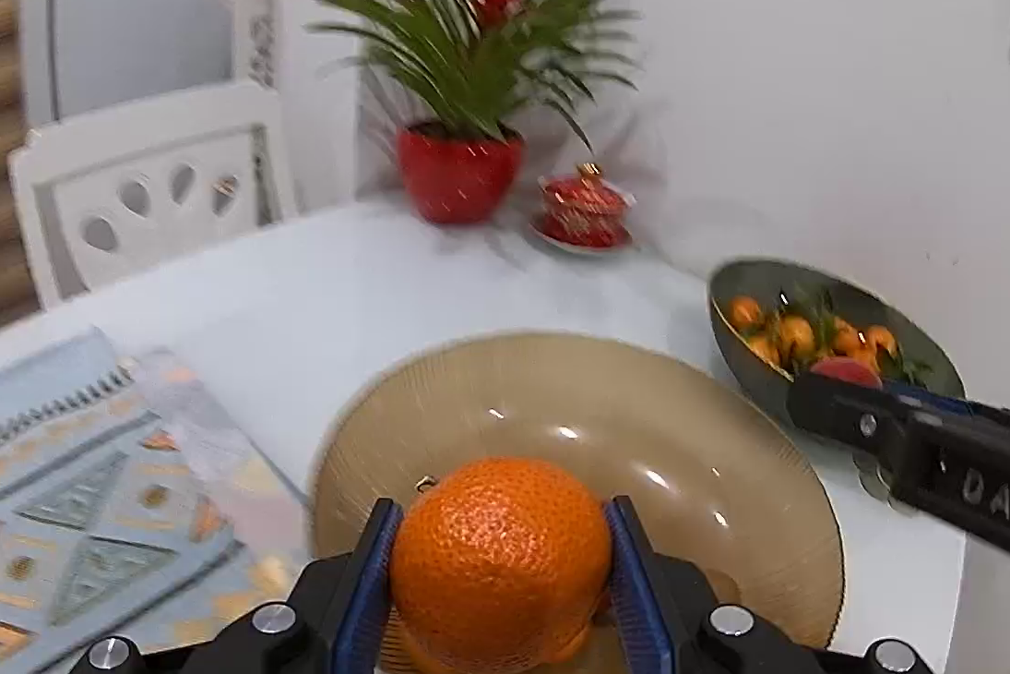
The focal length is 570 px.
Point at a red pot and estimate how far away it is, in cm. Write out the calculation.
Location: (455, 182)
Edges: (400, 171), (512, 183)
Size in pixels = sqrt((512 - 400)^2 + (183 - 171)^2) = 113 px
Actual size: about 13.4 cm
Distance = focal length * actual size / size in pixels = 570 * 13.4 / 113 = 67.6 cm
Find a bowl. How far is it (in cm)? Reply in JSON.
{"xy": [767, 282], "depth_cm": 53.3}
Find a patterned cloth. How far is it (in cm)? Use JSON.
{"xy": [35, 515], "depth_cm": 25.3}
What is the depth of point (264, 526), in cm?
29.0
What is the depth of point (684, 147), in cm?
60.1
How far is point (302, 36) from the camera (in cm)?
67.1
